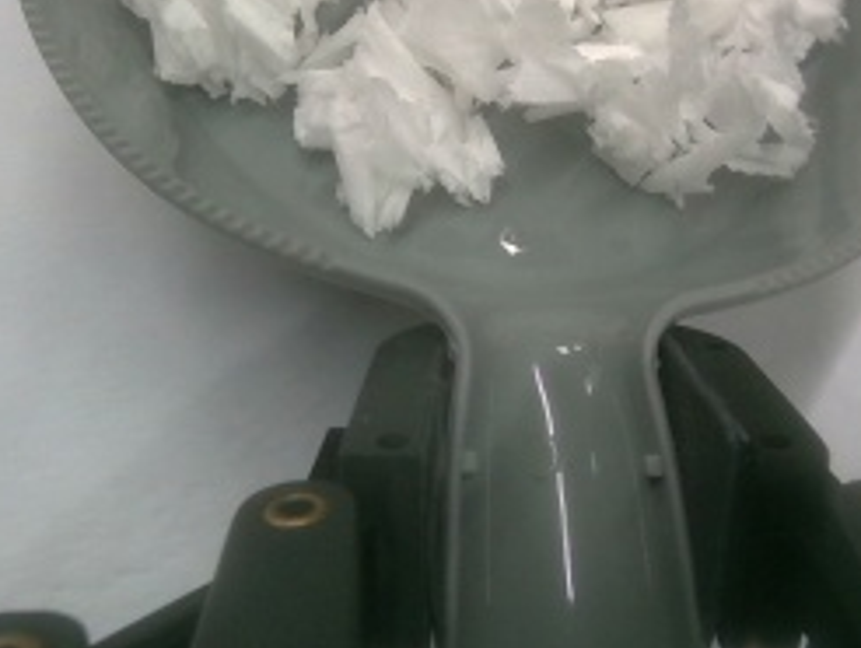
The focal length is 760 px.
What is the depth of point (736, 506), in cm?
7.6
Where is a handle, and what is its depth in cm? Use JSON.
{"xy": [568, 628], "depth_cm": 7.9}
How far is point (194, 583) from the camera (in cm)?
12.7
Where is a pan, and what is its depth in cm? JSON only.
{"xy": [554, 274], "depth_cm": 13.8}
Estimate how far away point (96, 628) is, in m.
0.12
